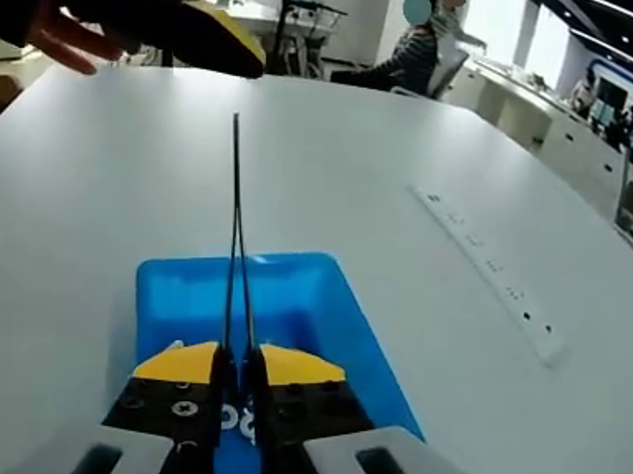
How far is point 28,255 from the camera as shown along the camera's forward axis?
0.201m

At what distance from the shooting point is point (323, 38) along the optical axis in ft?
6.826

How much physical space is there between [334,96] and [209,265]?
60.9 cm

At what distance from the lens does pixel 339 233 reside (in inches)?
13.23

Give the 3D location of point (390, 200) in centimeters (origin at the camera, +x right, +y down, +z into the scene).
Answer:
(9.0, -4.1, 41.3)

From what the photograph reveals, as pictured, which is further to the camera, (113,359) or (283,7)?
(283,7)

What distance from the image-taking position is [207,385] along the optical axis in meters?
0.083

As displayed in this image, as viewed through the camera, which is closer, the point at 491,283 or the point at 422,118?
the point at 491,283

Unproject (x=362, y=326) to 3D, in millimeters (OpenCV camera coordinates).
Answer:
(27, 50, 192)

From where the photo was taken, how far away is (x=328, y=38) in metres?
2.098

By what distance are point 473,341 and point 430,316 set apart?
0.154 ft

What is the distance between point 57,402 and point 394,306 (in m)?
0.250

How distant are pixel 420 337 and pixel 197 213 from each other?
0.718 feet

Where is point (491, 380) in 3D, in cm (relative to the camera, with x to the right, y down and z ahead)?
(14.6, 11.8, 24.2)

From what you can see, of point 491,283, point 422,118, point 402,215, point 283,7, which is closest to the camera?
point 491,283

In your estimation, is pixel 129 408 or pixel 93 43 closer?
pixel 129 408

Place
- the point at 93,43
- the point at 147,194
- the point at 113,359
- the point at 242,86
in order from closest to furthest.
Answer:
the point at 93,43, the point at 113,359, the point at 147,194, the point at 242,86

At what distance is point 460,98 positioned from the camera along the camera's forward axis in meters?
2.882

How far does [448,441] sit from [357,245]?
19.5cm

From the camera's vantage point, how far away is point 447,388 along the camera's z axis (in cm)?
22.9

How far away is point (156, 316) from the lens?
0.630ft

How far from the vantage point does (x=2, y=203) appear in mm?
223

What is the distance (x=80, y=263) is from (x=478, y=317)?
33.8 cm
